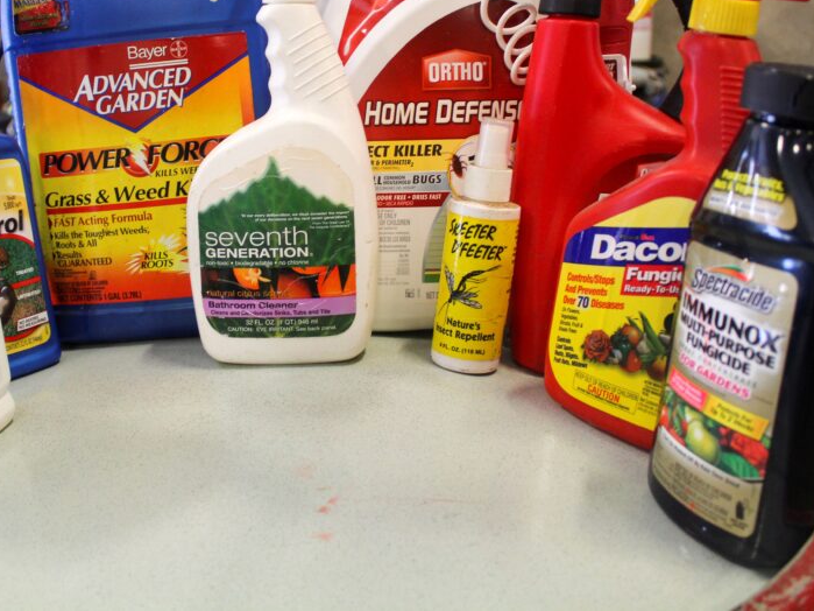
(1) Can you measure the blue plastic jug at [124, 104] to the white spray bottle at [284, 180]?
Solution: 124 mm
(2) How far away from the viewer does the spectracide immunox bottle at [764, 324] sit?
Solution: 434 mm
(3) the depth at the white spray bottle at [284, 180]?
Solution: 604 mm
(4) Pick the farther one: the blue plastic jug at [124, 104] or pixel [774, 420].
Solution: The blue plastic jug at [124, 104]
